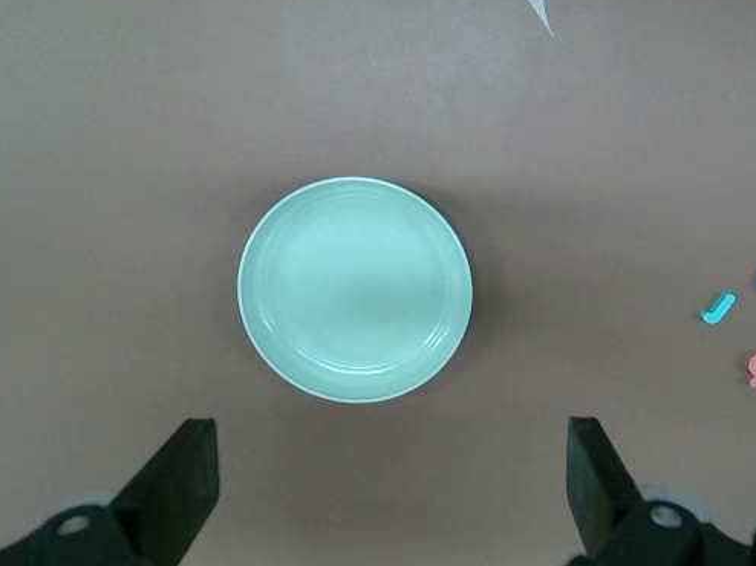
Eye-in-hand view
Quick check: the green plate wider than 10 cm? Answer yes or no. Yes
